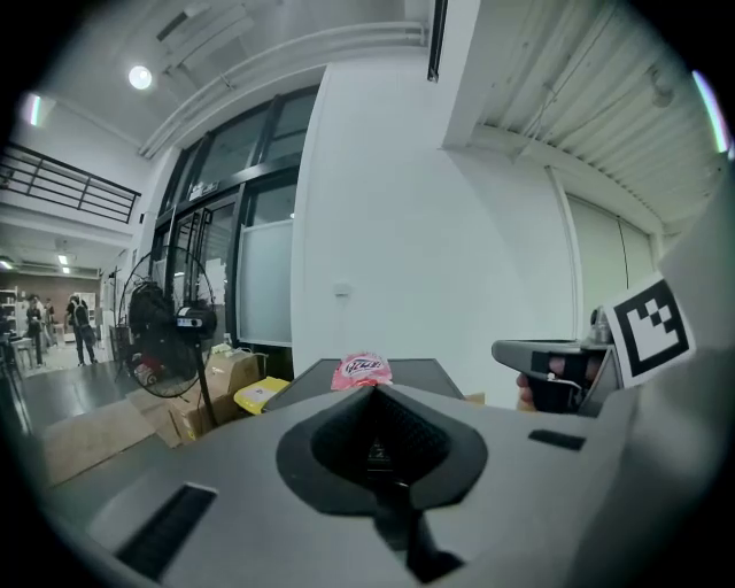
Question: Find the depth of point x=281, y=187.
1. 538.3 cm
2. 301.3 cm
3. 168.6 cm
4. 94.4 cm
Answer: 3

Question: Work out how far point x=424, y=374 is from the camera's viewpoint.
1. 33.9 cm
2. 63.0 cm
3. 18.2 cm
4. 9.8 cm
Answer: 2

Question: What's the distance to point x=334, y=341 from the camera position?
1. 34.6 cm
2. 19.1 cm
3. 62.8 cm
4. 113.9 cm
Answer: 4

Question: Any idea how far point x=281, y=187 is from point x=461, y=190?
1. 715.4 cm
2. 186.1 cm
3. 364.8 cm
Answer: 2

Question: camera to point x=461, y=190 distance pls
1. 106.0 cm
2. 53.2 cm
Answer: 1

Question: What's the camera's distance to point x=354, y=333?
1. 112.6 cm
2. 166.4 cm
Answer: 1

